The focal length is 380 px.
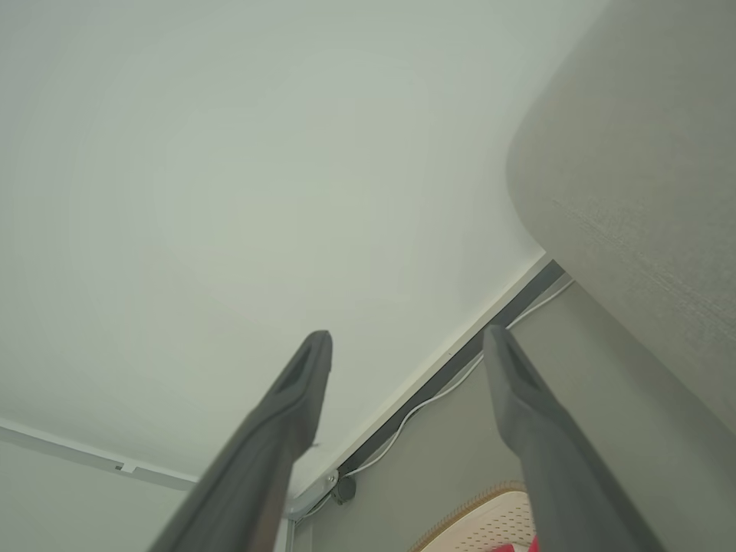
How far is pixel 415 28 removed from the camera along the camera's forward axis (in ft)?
1.693

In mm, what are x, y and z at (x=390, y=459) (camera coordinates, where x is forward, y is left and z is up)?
(878, -53, -445)

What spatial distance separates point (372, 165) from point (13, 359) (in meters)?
0.741

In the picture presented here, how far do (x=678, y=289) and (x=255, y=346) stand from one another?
2.295ft

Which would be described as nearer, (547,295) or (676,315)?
(676,315)

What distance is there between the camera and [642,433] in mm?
450

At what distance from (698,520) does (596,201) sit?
0.389 m

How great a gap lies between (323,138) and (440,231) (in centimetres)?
24.4

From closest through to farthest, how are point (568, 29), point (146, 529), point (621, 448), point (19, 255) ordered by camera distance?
1. point (621, 448)
2. point (568, 29)
3. point (19, 255)
4. point (146, 529)

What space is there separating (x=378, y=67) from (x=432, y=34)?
83 millimetres

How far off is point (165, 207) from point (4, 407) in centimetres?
57.7

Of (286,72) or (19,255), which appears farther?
(19,255)

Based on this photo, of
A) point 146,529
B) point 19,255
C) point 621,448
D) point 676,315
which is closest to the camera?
point 676,315

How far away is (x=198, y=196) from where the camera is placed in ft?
1.988

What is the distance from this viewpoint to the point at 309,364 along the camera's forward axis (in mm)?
95

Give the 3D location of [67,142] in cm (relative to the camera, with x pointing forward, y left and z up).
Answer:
(55.4, 41.0, 18.1)

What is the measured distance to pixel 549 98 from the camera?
406 millimetres

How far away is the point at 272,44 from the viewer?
516mm

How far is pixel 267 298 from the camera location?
0.706 metres

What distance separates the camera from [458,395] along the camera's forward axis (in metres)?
0.792

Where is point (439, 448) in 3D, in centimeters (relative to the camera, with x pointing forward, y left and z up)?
(75.7, -15.0, -36.5)

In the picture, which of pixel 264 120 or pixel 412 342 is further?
pixel 412 342

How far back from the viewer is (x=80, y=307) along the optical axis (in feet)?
2.231
